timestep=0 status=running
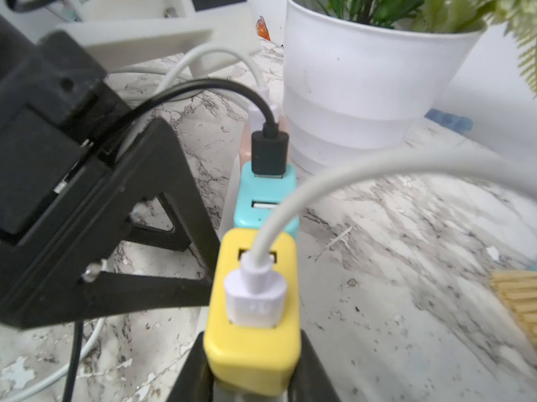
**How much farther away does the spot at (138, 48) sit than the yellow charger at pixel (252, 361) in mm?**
26 mm

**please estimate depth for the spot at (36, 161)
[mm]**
60 mm

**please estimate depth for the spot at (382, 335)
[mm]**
153 mm

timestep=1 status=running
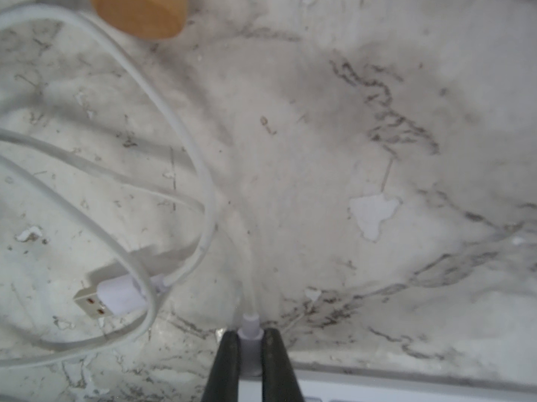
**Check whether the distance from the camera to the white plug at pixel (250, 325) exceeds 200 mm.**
no

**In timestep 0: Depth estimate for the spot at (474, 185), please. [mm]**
260 mm

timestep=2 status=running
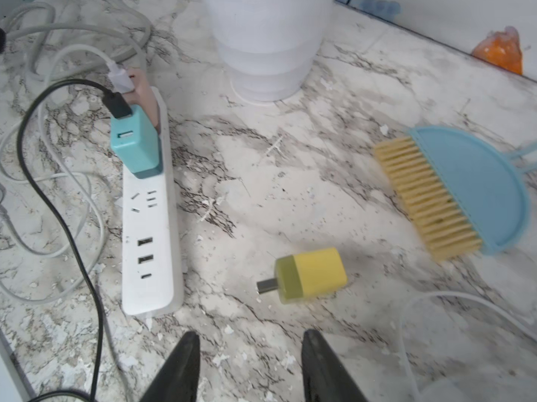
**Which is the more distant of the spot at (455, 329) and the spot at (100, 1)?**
the spot at (100, 1)

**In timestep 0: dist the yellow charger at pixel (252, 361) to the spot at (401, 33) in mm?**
159 mm

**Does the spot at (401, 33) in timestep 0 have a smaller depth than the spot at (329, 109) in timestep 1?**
no

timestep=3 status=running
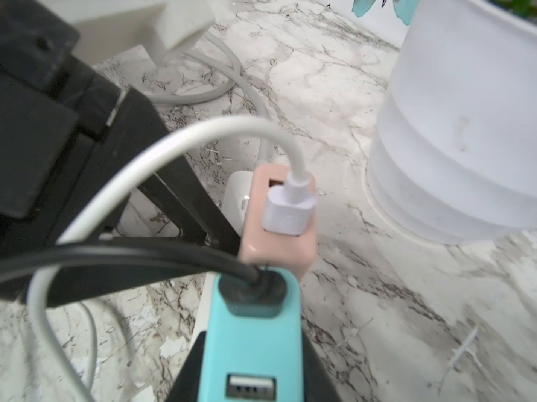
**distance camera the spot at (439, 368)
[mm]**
139 mm

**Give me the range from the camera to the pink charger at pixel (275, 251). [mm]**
82 mm

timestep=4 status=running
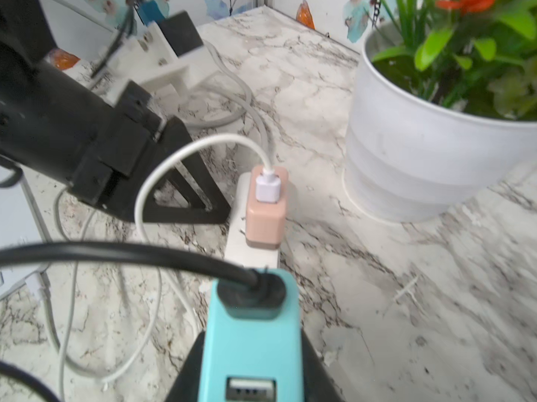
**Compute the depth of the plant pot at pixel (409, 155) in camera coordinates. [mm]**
171 mm

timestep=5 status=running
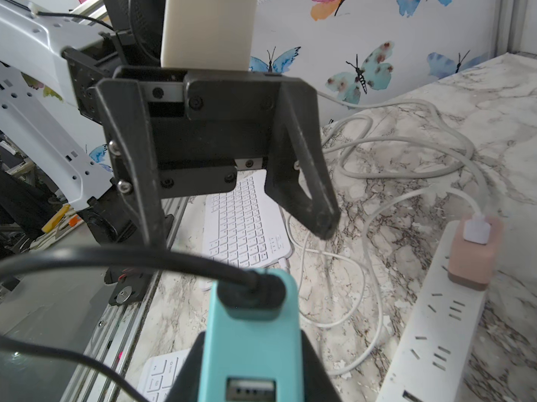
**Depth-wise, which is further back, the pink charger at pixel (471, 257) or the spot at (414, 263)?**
the spot at (414, 263)

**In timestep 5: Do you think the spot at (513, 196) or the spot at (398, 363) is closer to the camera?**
the spot at (398, 363)

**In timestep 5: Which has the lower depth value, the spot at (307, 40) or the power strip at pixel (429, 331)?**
the power strip at pixel (429, 331)

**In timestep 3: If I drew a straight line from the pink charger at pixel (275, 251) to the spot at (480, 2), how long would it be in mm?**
105 mm

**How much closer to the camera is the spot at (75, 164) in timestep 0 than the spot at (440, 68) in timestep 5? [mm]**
540 mm

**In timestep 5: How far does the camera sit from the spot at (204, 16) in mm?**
113 mm

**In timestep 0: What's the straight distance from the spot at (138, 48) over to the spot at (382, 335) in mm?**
181 mm

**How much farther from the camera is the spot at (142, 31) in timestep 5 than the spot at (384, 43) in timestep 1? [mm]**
74 mm

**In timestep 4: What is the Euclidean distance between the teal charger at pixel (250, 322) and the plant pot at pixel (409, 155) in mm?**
149 mm

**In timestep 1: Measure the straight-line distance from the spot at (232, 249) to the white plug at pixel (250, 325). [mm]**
28 mm

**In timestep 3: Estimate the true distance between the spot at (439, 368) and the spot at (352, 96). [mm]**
217 mm

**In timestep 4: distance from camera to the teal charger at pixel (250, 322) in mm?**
71 mm

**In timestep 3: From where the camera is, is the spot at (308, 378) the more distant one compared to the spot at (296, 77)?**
no

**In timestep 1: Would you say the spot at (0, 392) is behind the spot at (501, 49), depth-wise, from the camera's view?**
yes

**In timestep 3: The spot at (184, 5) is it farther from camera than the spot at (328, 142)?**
no

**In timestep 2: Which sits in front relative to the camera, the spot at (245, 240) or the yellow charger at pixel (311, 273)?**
the yellow charger at pixel (311, 273)

